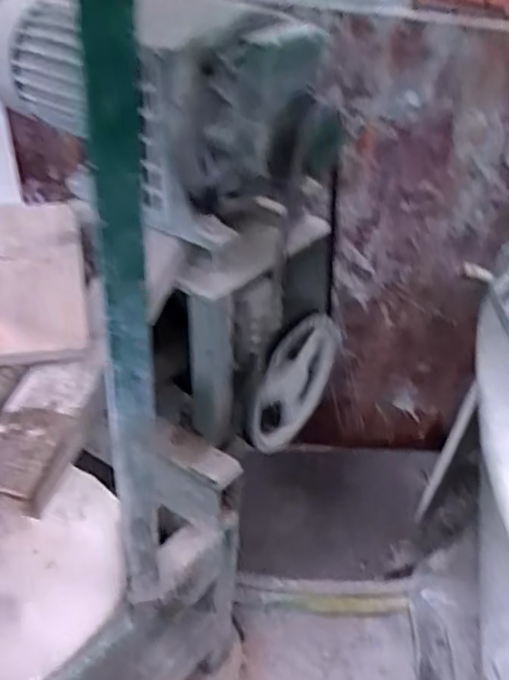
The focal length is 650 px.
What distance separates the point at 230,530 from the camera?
913mm

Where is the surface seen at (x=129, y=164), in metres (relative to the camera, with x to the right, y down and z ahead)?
(-0.090, -0.126, 0.485)

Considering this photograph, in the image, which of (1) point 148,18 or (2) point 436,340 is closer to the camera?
(1) point 148,18

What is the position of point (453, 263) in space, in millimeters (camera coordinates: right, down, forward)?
(376, -144, 1219)

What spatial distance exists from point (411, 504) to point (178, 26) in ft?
3.617

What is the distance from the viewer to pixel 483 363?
77.8 cm

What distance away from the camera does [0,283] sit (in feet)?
2.313

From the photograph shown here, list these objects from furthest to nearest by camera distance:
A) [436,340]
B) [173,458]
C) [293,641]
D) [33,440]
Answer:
[436,340], [293,641], [173,458], [33,440]

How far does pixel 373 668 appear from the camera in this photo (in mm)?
1135

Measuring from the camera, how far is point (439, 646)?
3.669ft

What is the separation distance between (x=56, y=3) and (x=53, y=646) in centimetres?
76.2

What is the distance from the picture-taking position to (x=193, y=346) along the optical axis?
2.657ft

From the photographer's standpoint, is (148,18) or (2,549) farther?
(2,549)

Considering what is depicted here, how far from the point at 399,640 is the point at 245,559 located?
333mm

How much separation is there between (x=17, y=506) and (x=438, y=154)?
34.45 inches

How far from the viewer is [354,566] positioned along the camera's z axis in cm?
130.5

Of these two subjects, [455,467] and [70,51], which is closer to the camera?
[70,51]

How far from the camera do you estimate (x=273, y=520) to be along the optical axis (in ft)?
4.526

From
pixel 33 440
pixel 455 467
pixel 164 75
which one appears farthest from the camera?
pixel 455 467

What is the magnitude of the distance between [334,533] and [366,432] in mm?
277

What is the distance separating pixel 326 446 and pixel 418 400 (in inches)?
9.91

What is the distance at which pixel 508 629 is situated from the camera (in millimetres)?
740

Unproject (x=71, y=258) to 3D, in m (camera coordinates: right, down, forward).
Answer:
(-0.193, -0.085, 0.708)
